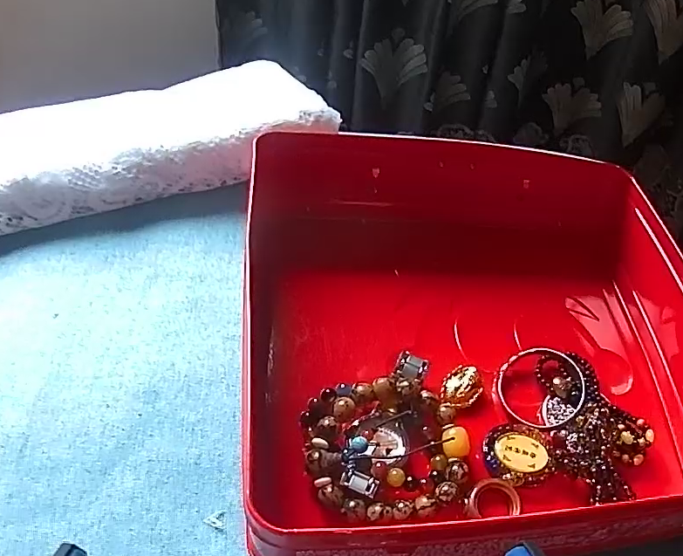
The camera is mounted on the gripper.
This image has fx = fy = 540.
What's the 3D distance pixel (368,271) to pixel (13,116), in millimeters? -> About 333 millimeters.
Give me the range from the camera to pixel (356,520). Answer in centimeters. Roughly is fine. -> About 21 centimeters.
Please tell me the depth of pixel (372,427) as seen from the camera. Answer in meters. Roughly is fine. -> About 0.24 meters.
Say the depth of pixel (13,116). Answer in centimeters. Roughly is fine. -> About 39 centimeters.
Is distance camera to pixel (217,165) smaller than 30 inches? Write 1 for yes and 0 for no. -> 1
